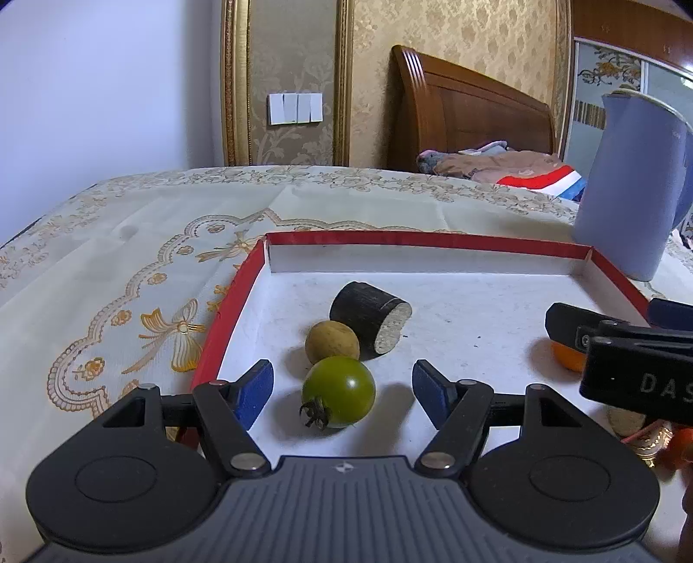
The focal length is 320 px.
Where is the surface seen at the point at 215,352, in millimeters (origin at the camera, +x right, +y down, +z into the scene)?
(-62, 31, 148)

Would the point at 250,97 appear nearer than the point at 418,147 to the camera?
Yes

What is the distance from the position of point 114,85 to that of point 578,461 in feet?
3.159

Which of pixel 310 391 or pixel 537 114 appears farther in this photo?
pixel 537 114

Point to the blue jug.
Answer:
(633,191)

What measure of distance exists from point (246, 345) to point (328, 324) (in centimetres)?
5.1

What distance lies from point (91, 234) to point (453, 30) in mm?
1567

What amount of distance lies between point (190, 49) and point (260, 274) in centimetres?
81.4

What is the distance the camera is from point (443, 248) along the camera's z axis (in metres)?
0.255

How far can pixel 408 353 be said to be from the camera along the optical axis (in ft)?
0.629

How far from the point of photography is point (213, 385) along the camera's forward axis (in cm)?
9.7

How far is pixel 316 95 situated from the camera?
2.734 ft

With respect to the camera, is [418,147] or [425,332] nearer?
[425,332]

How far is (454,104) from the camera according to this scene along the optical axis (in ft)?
3.776

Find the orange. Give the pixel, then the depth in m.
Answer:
(568,357), 0.166 m

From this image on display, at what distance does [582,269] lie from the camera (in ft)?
0.880

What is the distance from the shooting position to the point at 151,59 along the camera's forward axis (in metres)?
0.567

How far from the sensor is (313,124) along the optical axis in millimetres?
886

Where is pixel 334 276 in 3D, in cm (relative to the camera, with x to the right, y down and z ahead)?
(-0.7, -0.9, 25.5)
